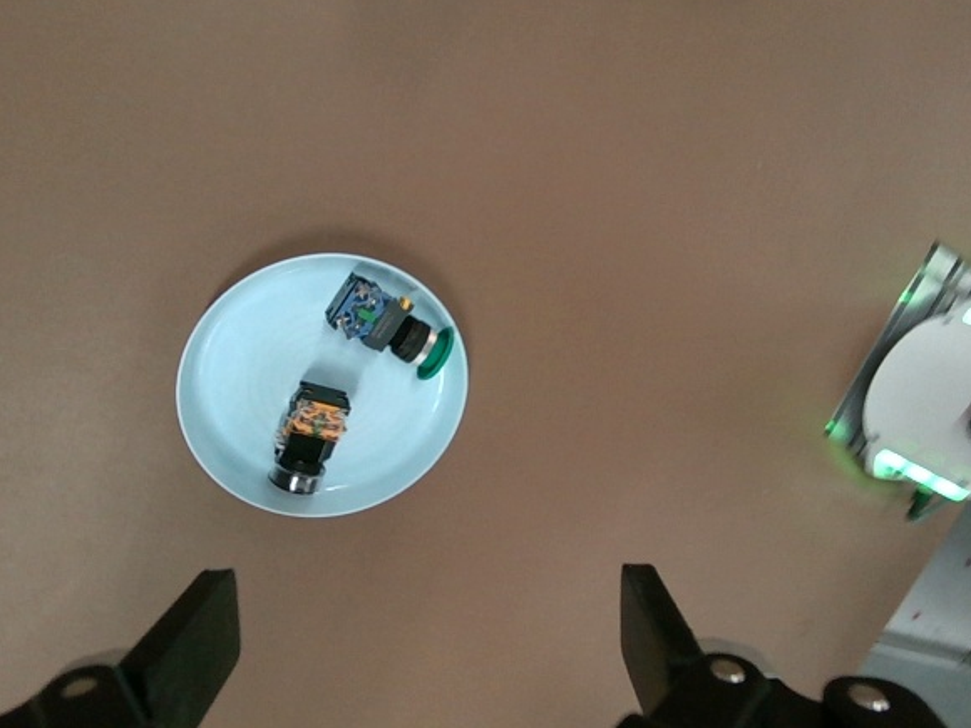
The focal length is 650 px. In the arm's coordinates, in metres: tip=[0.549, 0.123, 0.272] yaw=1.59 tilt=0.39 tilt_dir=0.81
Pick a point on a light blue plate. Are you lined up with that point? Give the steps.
Light blue plate: pixel (265, 338)
Going straight down, the gripper lands at: (334, 289)
Offset right in the picture ≈ -0.047 m
Offset up in the picture ≈ -0.029 m
Picture right, in the arm's axes = (cos(yaw), sin(yaw)) = (cos(1.59), sin(1.59)) = (-0.019, 1.000)
Picture up, in the arm's axes = (-sin(yaw), cos(yaw)) = (-1.000, -0.019)
Move = offset right * picture right + offset up * picture up = -0.047 * (-0.019, 1.000) + (-0.029) * (-1.000, -0.019) = (0.030, -0.046) m
New position = tip + move = (0.549, 0.123) + (0.030, -0.046) = (0.579, 0.077) m
Length of the move = sqrt(0.030^2 + (-0.046)^2) = 0.055 m
Lined up (within 0.02 m)? 0.055 >= 0.02, so no
